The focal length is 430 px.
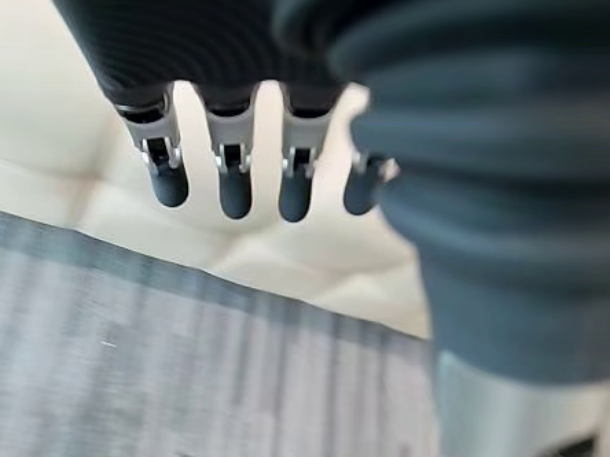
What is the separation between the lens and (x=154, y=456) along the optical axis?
2.008 feet

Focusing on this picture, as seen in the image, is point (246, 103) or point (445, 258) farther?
point (246, 103)

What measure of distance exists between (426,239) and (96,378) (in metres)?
0.663

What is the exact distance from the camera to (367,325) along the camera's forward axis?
0.896 m

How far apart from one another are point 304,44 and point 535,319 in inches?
2.27

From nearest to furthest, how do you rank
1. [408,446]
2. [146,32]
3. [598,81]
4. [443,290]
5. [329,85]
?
[598,81]
[443,290]
[146,32]
[329,85]
[408,446]

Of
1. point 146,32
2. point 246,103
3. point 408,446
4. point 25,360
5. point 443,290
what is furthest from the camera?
point 408,446

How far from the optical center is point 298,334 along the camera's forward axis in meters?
0.809

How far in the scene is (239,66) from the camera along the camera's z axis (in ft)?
0.339

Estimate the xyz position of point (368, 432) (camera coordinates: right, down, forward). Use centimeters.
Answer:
(12.9, 41.3, 82.3)

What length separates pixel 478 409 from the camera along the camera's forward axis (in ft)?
0.245

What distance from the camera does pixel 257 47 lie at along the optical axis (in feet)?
0.315

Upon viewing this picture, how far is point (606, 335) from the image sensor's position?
0.062 metres

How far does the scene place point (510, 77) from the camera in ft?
0.174

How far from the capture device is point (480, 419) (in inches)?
2.97

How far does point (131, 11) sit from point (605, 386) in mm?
106

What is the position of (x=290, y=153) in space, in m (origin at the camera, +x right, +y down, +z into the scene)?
(-0.005, -0.027, 0.161)

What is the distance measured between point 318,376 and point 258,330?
15.3 centimetres

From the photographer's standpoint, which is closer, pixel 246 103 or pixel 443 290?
pixel 443 290

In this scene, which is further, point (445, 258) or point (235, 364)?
point (235, 364)

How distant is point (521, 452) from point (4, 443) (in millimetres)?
666

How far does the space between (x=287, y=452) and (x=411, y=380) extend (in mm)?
329

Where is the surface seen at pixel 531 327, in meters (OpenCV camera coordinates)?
(0.033, 0.015, 0.062)
